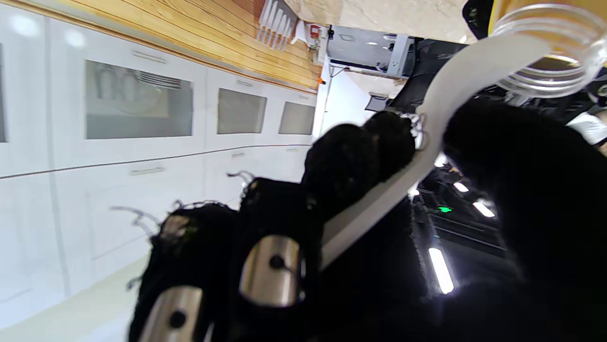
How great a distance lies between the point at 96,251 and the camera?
1.515 ft

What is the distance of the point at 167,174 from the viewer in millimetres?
569

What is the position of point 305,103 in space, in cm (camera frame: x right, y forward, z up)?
(0.8, 107.1, 27.5)

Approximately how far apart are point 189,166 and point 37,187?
28.0cm

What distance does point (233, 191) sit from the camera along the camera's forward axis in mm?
791

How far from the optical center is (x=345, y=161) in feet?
0.250

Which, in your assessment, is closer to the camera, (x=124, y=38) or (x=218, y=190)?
(x=124, y=38)

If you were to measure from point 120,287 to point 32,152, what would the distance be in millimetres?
303

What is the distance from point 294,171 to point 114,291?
2.450ft

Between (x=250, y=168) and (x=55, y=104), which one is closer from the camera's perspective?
(x=55, y=104)

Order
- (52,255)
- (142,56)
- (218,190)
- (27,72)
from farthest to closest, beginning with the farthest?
(218,190) > (142,56) > (52,255) > (27,72)

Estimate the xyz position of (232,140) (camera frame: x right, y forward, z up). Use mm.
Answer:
(-203, 745, 85)

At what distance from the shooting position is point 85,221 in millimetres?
435

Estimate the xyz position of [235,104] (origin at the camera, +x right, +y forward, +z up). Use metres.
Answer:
(-0.189, 0.730, 0.183)

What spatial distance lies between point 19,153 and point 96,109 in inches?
4.57

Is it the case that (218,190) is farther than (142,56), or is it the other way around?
(218,190)

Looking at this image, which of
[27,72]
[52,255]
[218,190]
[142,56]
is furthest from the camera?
[218,190]

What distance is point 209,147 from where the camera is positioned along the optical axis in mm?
671

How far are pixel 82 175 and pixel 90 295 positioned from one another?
0.225 metres

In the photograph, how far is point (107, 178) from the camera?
1.493ft

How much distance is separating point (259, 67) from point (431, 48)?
1525 millimetres

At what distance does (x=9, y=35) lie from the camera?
12.20 inches

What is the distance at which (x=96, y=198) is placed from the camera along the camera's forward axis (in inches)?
17.52
